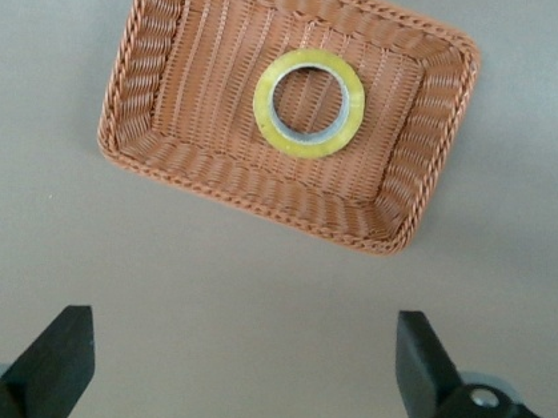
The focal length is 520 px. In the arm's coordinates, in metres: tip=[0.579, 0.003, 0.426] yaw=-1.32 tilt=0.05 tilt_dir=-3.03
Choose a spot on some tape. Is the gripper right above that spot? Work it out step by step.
Tape: at (296, 144)
Spot straight below the gripper: (272, 147)
Gap right in the image ≈ 0.026 m
Gap up in the image ≈ 0.010 m
Image right, in the arm's axes = (cos(yaw), sin(yaw)) = (cos(-1.32), sin(-1.32)) = (0.248, -0.969)
Image up, in the arm's axes = (-sin(yaw), cos(yaw)) = (0.969, 0.248)
Move = gap right * image right + gap up * image up = 0.026 * (0.248, -0.969) + 0.010 * (0.969, 0.248) = (0.016, -0.023) m
Goal = tip + move = (0.579, 0.003) + (0.016, -0.023) = (0.595, -0.020) m
Distance to move = sqrt(0.016^2 + (-0.023)^2) = 0.028 m
Lined up (within 0.02 m)? 0.028 >= 0.02, so no
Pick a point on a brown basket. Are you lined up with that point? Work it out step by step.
Brown basket: at (219, 8)
Spot straight below the gripper: (272, 147)
Gap right in the image ≈ -0.053 m
Gap up in the image ≈ 0.153 m
Image right, in the arm's axes = (cos(yaw), sin(yaw)) = (cos(-1.32), sin(-1.32)) = (0.248, -0.969)
Image up, in the arm's axes = (-sin(yaw), cos(yaw)) = (0.969, 0.248)
Move = gap right * image right + gap up * image up = -0.053 * (0.248, -0.969) + 0.153 * (0.969, 0.248) = (0.135, 0.089) m
Goal = tip + move = (0.579, 0.003) + (0.135, 0.089) = (0.714, 0.092) m
Distance to move = sqrt(0.135^2 + 0.089^2) = 0.162 m
Lined up (within 0.02 m)? 0.162 >= 0.02, so no
